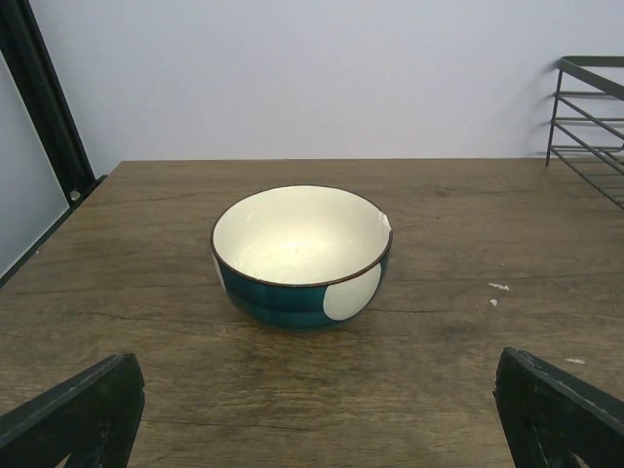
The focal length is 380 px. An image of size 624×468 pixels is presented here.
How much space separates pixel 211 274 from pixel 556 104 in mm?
429

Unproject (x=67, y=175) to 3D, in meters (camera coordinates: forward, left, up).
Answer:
(0.461, 0.303, 0.075)

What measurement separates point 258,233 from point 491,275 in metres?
0.185

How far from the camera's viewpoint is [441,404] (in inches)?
8.34

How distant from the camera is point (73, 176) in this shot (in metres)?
0.466

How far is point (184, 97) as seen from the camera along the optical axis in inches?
17.11

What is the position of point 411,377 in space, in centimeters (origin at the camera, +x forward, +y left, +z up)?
(22.6, -5.7, -8.3)

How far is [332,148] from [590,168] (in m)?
0.313

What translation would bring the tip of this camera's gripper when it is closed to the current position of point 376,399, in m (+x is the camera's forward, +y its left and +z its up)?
(0.120, -0.034, -0.057)

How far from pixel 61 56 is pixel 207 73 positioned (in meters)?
0.155

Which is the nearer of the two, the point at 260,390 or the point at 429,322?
the point at 260,390

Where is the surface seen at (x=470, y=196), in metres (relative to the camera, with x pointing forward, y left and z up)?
(0.402, -0.163, 0.043)

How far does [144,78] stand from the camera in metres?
0.421

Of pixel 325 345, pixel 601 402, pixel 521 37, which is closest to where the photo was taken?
pixel 601 402

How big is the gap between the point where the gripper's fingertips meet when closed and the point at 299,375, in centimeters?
14.1

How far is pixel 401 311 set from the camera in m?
0.269

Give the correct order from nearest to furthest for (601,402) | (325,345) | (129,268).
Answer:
(601,402)
(325,345)
(129,268)

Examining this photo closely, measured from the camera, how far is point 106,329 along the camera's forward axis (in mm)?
256

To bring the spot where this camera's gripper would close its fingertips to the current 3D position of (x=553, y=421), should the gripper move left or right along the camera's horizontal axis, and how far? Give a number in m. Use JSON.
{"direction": "right", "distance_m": 0.045}

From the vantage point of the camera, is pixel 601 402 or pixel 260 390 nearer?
pixel 601 402

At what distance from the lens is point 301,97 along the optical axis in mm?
436

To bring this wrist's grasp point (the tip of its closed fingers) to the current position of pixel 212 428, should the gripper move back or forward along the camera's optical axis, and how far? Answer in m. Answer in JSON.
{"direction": "forward", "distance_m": 0.106}

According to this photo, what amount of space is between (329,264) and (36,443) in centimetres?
22.8

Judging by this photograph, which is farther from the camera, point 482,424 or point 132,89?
point 132,89

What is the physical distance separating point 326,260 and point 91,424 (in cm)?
21.6

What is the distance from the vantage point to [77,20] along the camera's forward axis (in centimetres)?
38.7

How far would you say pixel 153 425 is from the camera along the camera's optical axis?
0.202m
